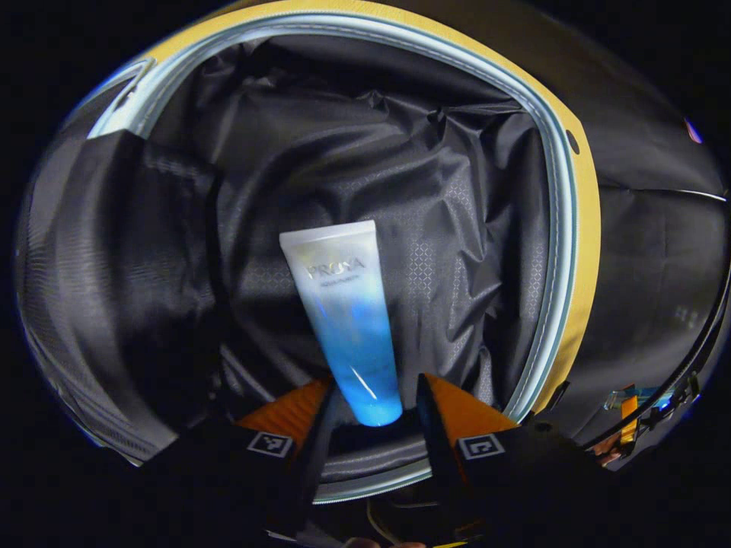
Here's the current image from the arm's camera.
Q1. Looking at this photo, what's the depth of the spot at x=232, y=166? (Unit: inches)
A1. Around 4.5 inches.

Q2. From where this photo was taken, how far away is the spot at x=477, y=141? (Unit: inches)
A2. I'd estimate 5.9 inches.

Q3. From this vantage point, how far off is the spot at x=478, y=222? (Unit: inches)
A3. 6.1 inches.

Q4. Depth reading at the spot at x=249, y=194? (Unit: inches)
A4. Close to 4.8 inches.

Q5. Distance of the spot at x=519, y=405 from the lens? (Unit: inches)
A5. Maybe 4.8 inches.

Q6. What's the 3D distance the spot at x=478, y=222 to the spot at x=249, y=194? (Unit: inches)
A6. Just about 6.0 inches.

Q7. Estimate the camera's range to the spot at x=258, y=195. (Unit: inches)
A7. Close to 4.8 inches.

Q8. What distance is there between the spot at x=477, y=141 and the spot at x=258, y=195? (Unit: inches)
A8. Somewhere around 6.5 inches.

